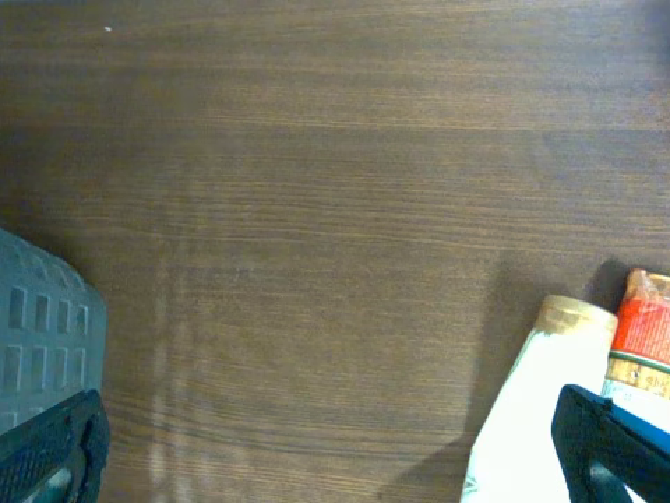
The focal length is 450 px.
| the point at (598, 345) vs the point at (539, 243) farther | the point at (539, 243) |
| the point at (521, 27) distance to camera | 16.1 inches |
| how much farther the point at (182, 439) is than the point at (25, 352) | 3.3 inches |
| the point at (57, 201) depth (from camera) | 16.7 inches |
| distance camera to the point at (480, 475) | 12.1 inches |
